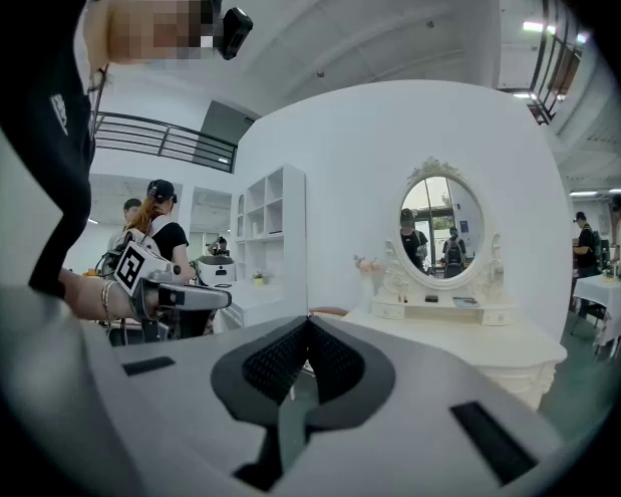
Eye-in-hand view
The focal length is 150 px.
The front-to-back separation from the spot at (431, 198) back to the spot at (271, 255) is 1002mm.
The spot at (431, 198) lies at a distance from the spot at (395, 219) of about 250mm.
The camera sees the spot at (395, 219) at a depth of 797mm.
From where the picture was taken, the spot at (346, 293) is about 1105mm away.
